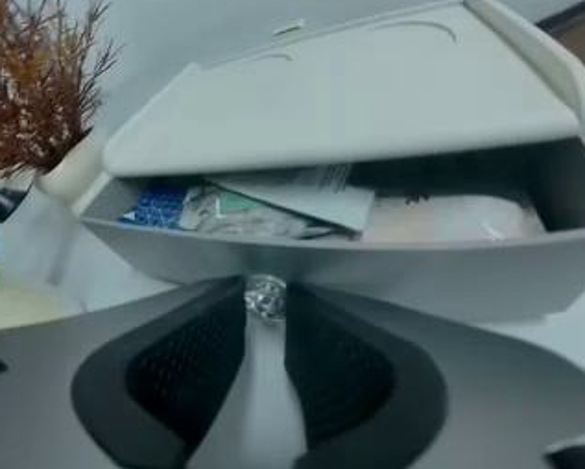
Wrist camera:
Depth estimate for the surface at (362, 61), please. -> I'd say 12.7cm.
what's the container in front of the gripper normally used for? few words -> Storing small items
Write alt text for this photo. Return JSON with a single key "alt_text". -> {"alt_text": "Gripper's-eye view of a pale box with its lid partly open, showing packets and papers inside, with a reddish-brown plant to the left."}
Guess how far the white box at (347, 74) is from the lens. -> About 12.4cm.
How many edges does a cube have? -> 12 edges
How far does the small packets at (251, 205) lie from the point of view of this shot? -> Its depth is about 13.8cm.
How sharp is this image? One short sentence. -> It's fairly soft and a bit blurry, with little fine detail.
